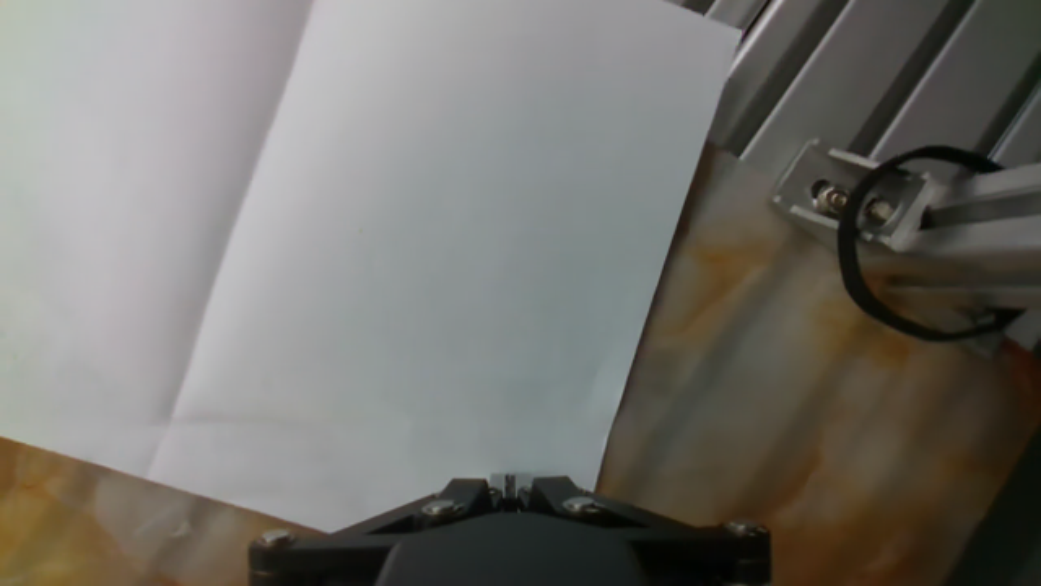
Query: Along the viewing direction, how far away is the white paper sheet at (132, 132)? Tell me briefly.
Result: Roughly 25.3cm.
